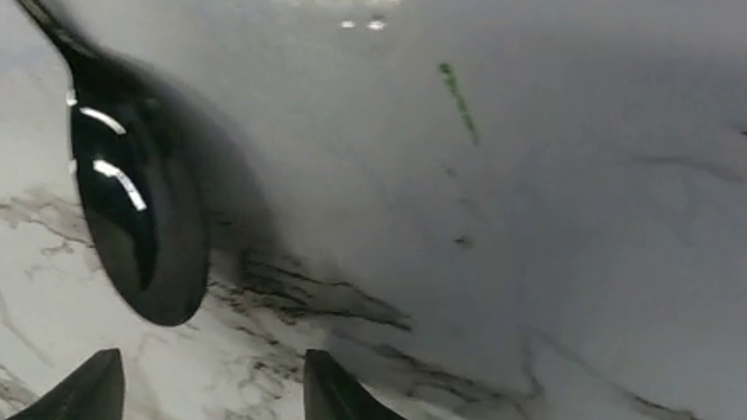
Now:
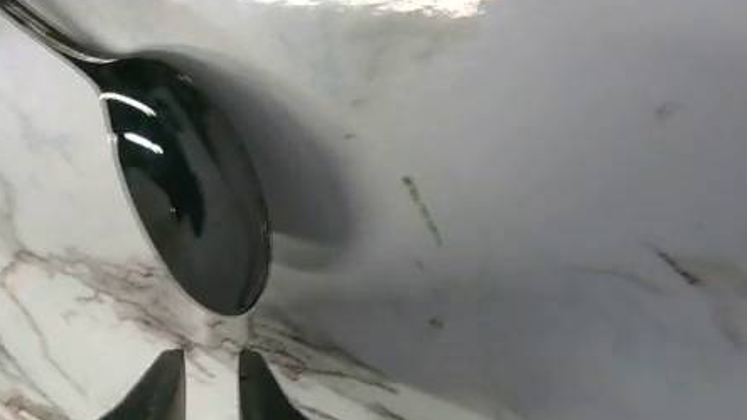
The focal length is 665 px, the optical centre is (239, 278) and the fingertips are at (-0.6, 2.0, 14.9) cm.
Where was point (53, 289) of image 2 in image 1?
[15, 241]
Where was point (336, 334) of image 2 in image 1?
[344, 266]
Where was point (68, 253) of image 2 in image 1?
[34, 197]
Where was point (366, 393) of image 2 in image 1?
[375, 334]
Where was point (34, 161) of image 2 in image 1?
out of view
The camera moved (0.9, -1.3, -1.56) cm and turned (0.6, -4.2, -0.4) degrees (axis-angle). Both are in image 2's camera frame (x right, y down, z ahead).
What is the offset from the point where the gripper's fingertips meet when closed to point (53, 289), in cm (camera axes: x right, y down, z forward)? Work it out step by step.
In image 1: (15, 241)
Lens distortion: small
With the camera's turn undone = (15, 241) rotated by (-0.6, 4.2, 0.4) degrees = (68, 247)
Parallax in y = 247 - 289 = -42 px
Pixels from centre = 247 - 278 = -31 px
Depth = (focal length * move down - pixels from centre * move ahead) / parallax = (665 * (-1.3) - (-31) * (-1.56)) / (-42) = (-864.5 - 48.36) / (-42) = -912.86 / (-42) = 21.7 cm
Right of the camera = (x - centre x) * depth / focal length = (53 - 239) * 21.7 / 665 = -6.1 cm
Down from the camera = (y - centre y) * depth / focal length = (289 - 278) * 21.7 / 665 = 0.4 cm
From the fingertips = (right, down, depth) - fingertips = (-6.1, 0.4, 21.7) - (-0.6, 2.0, 14.9) = (-5.5, -1.6, 6.8) cm
Would closing now pinch that exact spot? no
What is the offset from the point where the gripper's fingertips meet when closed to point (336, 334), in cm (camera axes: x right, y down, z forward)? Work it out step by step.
In image 1: (344, 266)
Lens distortion: small
With the camera's turn undone = (344, 266) rotated by (-0.6, 4.2, 0.4) degrees = (395, 274)
Parallax in y = 274 - 334 = -60 px
Pixels from centre = 274 - 278 = -4 px
Depth = (focal length * move down - pixels from centre * move ahead) / parallax = (665 * (-1.3) - (-4) * (-1.56)) / (-60) = (-864.5 - 6.24) / (-60) = -870.74 / (-60) = 14.5 cm
Right of the camera = (x - centre x) * depth / focal length = (336 - 239) * 14.5 / 665 = 2.1 cm
Down from the camera = (y - centre y) * depth / focal length = (334 - 278) * 14.5 / 665 = 1.2 cm
From the fingertips = (right, down, depth) - fingertips = (2.1, 1.2, 14.5) - (-0.6, 2.0, 14.9) = (2.7, -0.8, -0.4) cm
Would closing now pinch that exact spot? maybe
